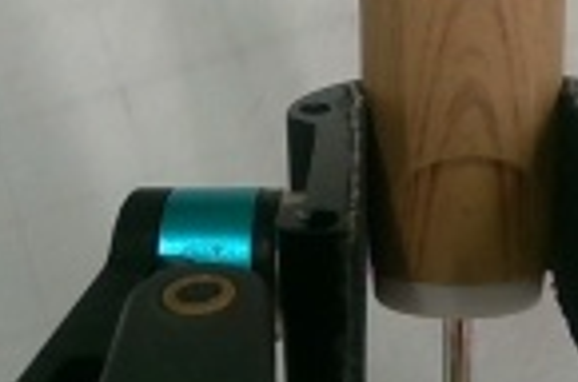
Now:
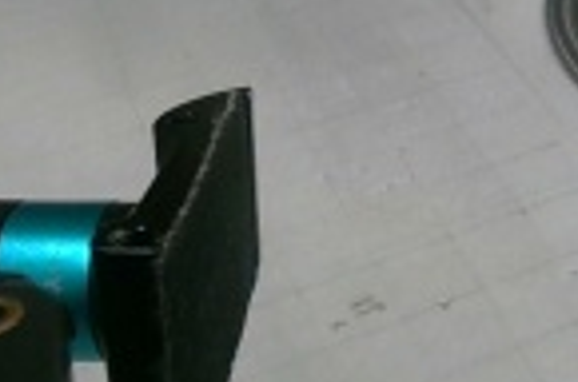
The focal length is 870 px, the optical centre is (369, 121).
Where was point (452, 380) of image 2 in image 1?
hidden
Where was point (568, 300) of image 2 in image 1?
out of view
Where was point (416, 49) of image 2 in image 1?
out of view
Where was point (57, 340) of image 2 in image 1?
on the gripper
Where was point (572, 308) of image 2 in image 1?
out of view
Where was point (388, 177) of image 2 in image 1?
out of view
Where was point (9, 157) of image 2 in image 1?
out of view
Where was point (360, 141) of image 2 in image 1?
out of view
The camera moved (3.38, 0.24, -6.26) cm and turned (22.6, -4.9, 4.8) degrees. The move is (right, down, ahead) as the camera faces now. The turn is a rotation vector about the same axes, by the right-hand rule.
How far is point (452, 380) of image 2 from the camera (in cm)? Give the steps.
In image 1: hidden, so can't triangulate
Estimated depth: about 21.8 cm
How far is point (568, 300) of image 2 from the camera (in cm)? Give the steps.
In image 1: out of view, so can't triangulate
Estimated depth: about 23.6 cm
